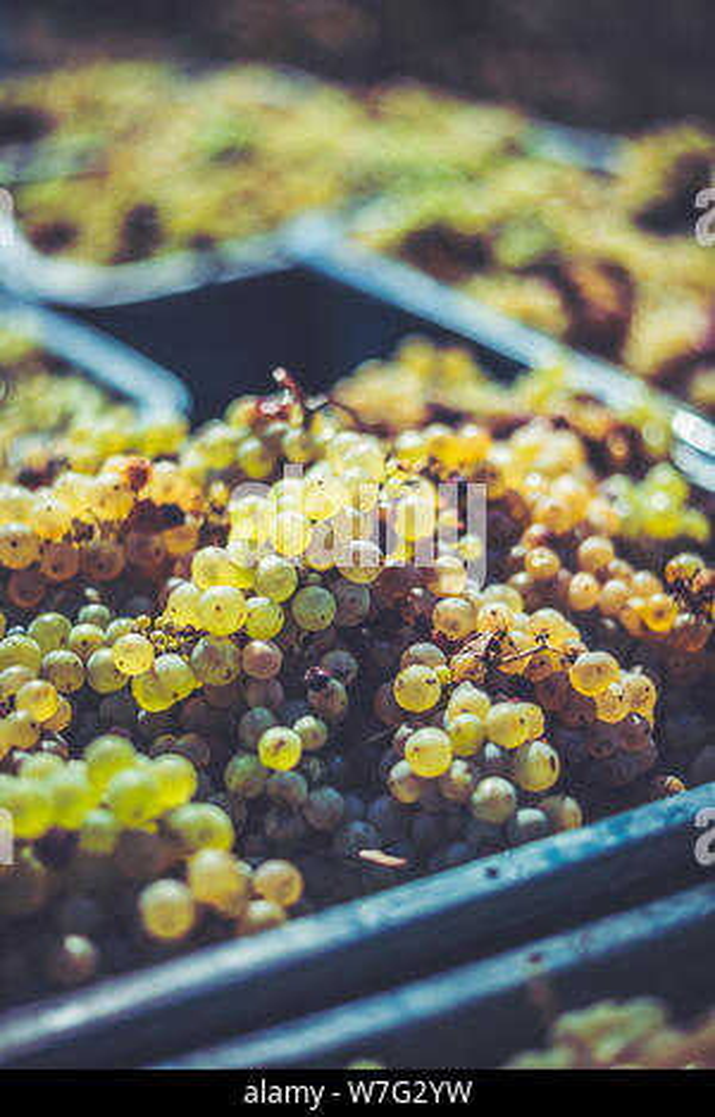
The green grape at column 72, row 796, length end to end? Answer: 1.5cm.
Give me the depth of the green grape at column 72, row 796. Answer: 29.2cm.
